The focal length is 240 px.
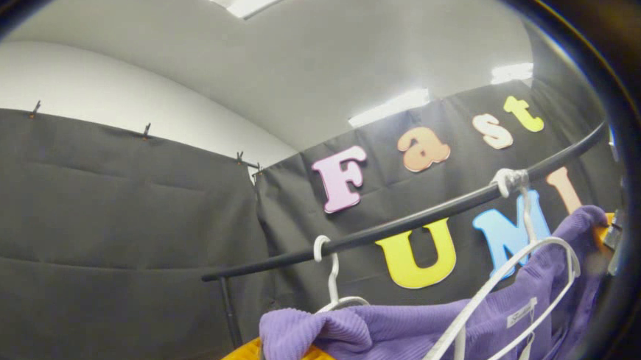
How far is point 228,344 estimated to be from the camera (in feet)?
2.012

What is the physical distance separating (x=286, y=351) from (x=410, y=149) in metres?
1.073

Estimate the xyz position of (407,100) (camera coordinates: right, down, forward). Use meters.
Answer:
(1.082, -1.102, 2.583)

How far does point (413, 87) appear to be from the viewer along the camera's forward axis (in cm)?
250.0

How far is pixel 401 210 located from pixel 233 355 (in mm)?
931

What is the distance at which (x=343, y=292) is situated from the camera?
2.747 ft

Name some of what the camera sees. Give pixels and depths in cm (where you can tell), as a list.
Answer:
- white plastic hanger (497, 306)
- black clothes rail (409, 222): 25.0 cm
- purple ribbed knit sweater (387, 339)

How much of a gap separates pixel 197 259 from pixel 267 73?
193.1 cm

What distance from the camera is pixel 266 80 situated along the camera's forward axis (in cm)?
204.9

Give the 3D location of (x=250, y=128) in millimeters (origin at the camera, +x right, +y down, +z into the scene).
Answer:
(-620, -559, 2077)

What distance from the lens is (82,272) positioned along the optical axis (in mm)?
366

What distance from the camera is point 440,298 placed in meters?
0.664

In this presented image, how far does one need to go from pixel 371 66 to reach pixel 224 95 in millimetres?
1515

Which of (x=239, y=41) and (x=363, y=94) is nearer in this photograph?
(x=239, y=41)

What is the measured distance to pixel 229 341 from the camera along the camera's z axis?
24.65 inches

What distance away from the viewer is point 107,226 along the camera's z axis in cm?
53.2

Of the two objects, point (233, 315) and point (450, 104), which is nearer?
point (233, 315)

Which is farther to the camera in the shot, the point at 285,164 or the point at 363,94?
the point at 363,94
